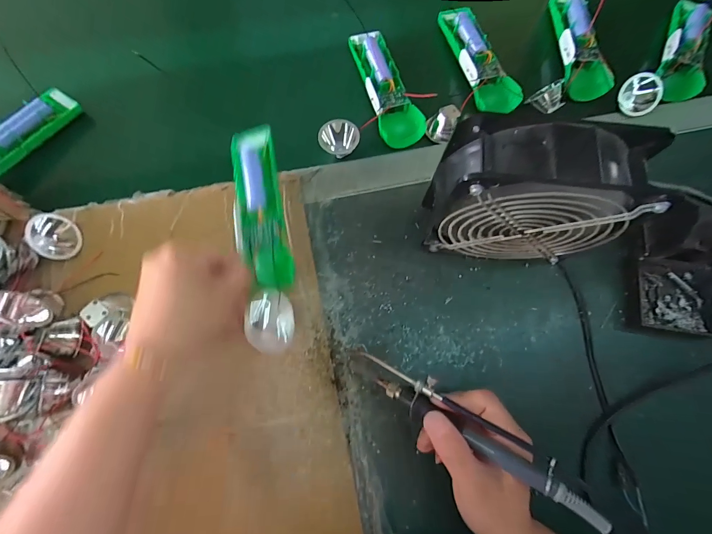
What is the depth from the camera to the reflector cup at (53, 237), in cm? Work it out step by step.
Opposite edges: (23, 237), (82, 237)
True span parallel to the image plane ≈ 5.9 cm
Apparent span = 82 − 23 = 59 px
Focal length ≈ 340 px
Distance from the camera = focal length × true span ÷ apparent span = 340 × 5.9 ÷ 59 = 34.0 cm
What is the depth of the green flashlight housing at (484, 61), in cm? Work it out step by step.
Opposite edges: (458, 8), (506, 113)
True span parallel to the image plane ≈ 13.7 cm
Apparent span = √((506 − 458)² + (113 − 8)²) = 115 px
Distance from the camera = focal length × true span ÷ apparent span = 340 × 13.7 ÷ 115 = 40.5 cm
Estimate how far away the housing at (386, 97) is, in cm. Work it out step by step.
Opposite edges: (369, 32), (409, 147)
True span parallel to the image plane ≈ 14.2 cm
Apparent span = √((409 − 369)² + (147 − 32)²) = 122 px
Distance from the camera = focal length × true span ÷ apparent span = 340 × 14.2 ÷ 122 = 39.6 cm
